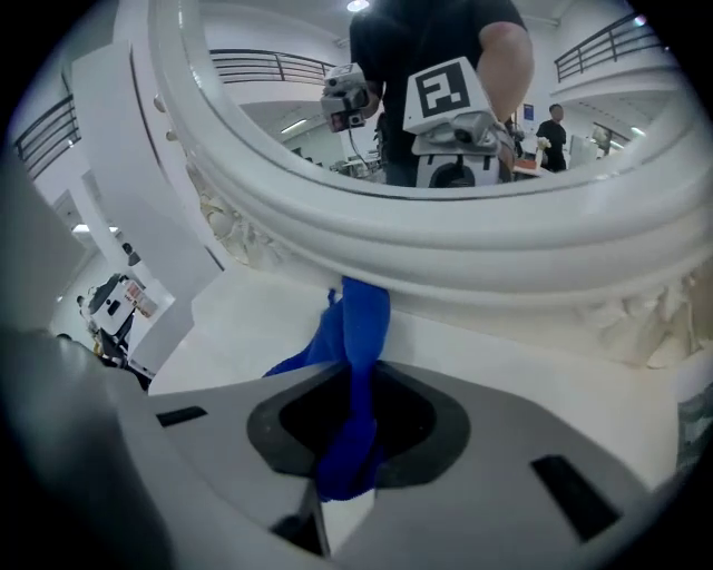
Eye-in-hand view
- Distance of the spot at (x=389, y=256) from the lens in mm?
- 91 mm
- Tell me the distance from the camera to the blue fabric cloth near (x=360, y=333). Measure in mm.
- 106 mm
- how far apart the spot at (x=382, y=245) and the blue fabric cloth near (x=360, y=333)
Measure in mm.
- 57 mm
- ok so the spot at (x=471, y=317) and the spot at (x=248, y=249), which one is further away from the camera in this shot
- the spot at (x=248, y=249)
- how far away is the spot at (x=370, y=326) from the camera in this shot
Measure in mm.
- 108 mm
